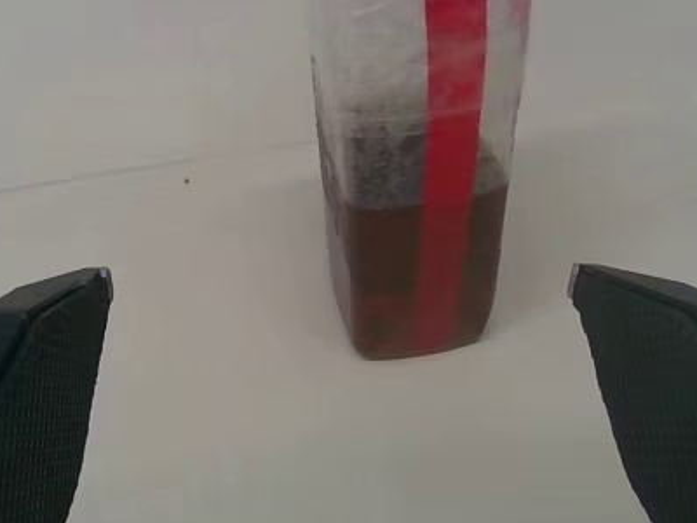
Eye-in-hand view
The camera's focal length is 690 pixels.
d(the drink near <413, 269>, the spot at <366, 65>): 5.6 cm
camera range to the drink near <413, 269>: 17.6 cm
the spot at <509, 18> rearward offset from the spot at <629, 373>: 5.0 cm
